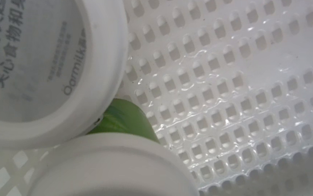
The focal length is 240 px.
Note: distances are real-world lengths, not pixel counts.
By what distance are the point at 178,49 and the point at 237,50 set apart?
0.112 feet

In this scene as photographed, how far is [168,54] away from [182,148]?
60mm

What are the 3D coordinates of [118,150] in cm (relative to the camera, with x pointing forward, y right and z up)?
(8.0, -1.3, -1.6)

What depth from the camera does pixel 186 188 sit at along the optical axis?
86mm

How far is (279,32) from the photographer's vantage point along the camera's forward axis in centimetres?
15.5

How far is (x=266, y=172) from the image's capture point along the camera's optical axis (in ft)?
0.59

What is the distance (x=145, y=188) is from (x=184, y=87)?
0.295 feet

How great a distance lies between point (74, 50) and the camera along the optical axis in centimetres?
7.0

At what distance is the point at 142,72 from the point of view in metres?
0.15

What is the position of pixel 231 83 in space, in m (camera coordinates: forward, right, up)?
(0.160, 0.044, 0.009)

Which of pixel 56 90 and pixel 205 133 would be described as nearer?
pixel 56 90

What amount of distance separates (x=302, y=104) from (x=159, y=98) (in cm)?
8.8

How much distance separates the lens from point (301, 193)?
0.613 feet

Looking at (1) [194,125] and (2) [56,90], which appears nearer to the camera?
(2) [56,90]

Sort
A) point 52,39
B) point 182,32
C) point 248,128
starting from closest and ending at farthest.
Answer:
1. point 52,39
2. point 182,32
3. point 248,128

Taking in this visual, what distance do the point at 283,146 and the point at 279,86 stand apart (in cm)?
3.8

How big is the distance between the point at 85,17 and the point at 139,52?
3.29 inches

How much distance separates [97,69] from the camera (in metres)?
0.07

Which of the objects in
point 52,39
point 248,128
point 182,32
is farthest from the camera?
point 248,128

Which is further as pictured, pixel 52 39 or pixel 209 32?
pixel 209 32

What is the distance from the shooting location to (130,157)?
0.08 metres

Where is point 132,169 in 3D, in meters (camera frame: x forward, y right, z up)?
(0.077, -0.008, -0.021)

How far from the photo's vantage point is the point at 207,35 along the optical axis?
0.498ft
